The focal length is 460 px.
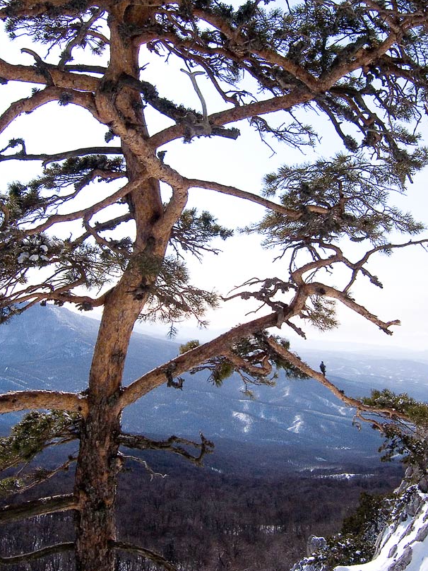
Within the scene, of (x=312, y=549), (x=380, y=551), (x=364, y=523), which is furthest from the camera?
(x=312, y=549)

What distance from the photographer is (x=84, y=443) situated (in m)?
3.88

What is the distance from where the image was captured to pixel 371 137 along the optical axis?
3.69m

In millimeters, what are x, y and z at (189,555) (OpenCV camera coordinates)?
(-2682, 29610, 50623)

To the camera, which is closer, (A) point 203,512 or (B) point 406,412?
(B) point 406,412

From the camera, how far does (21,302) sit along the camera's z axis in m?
3.88

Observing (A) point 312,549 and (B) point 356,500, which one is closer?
(A) point 312,549

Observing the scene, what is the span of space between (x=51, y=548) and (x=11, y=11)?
4022mm

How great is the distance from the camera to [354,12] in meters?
3.00

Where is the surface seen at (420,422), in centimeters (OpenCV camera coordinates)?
(160, 106, 359)

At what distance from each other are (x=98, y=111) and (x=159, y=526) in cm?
6273

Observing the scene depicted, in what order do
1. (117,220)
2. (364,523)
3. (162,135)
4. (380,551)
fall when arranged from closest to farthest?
(162,135) → (117,220) → (380,551) → (364,523)

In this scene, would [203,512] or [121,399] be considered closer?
[121,399]

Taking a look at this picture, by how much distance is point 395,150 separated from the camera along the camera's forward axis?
3.58m

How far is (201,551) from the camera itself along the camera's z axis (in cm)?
5218

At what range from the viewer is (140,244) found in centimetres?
391

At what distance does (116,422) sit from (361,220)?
8.80 feet

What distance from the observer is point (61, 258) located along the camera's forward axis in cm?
373

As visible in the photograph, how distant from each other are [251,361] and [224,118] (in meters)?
2.28

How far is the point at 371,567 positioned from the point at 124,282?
2207 cm

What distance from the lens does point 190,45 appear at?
12.4ft

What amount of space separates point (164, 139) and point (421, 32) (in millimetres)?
1922

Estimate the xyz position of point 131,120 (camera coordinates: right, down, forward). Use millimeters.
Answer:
(-578, -1157, 3264)
